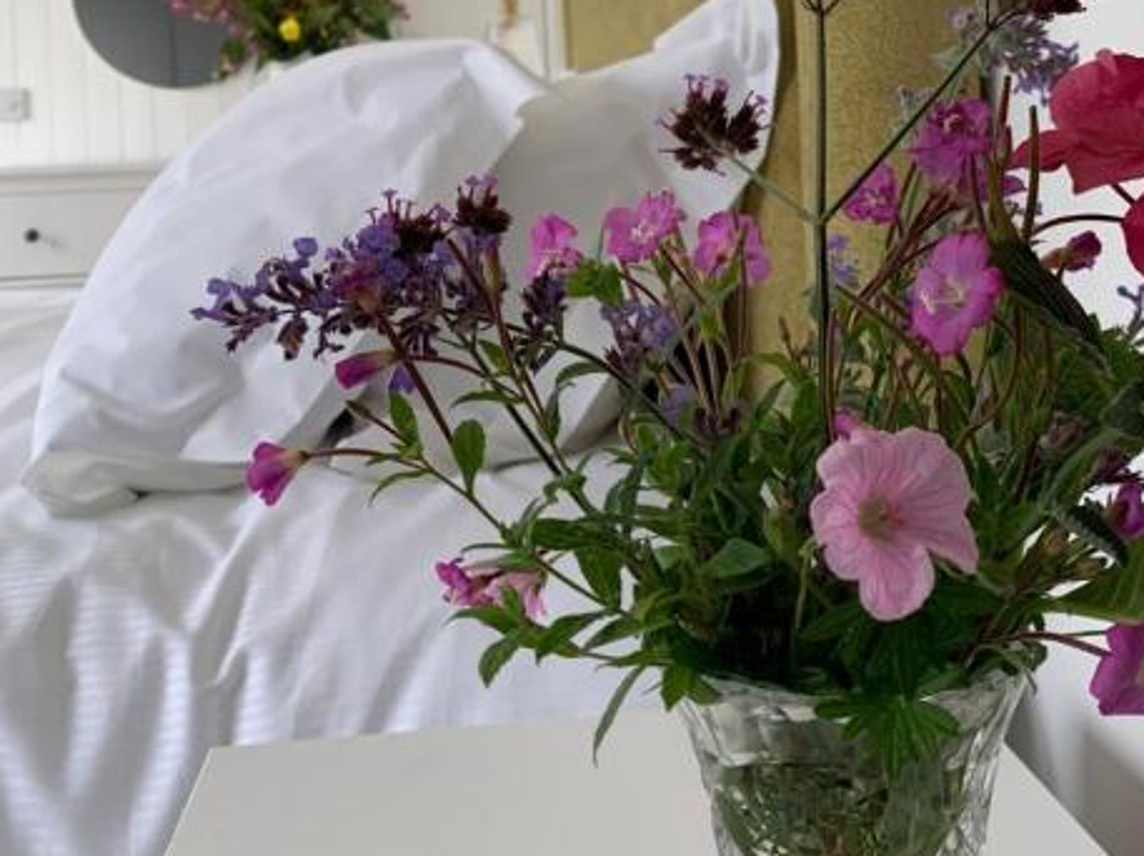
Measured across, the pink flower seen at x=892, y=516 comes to 6 cm.
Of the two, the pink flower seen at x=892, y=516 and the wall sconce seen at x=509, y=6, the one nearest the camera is the pink flower.
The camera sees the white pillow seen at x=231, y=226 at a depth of 162 cm.
